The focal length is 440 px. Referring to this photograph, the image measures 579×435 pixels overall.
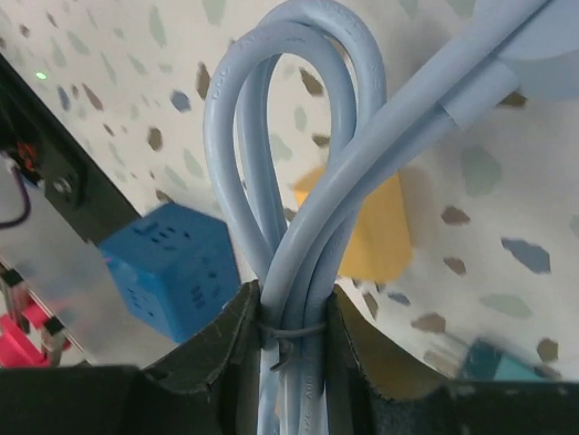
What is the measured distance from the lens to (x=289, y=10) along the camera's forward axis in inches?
4.37

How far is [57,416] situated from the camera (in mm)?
32

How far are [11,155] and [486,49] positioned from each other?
1.600 feet

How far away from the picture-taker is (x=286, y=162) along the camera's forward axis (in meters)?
0.216

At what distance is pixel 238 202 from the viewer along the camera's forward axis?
4.80 inches

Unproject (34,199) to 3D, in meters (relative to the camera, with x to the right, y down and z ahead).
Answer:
(-0.283, -0.019, 0.487)

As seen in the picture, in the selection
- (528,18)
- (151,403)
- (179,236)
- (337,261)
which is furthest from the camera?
(179,236)

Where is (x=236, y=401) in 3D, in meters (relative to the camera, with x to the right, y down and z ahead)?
(-0.010, 0.036, 0.083)

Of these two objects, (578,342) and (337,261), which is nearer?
(337,261)

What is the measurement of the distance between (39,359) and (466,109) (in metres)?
1.049

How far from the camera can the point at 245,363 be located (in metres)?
0.093

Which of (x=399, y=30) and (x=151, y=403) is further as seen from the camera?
(x=399, y=30)

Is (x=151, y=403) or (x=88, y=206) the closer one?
(x=151, y=403)

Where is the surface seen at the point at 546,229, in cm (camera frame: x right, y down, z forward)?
(9.1, 0.4, 15.2)

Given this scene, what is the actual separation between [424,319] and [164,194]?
0.194 m

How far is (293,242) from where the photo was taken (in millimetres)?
113

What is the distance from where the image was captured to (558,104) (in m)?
0.130

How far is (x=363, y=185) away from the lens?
10.5cm

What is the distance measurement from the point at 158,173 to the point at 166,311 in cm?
9.6

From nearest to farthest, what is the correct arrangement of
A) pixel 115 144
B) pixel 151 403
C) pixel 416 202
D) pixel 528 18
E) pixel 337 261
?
pixel 151 403 → pixel 528 18 → pixel 337 261 → pixel 416 202 → pixel 115 144

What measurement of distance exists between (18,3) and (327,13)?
28.5 centimetres

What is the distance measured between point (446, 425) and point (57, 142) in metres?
0.391

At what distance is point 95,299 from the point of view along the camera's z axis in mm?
536
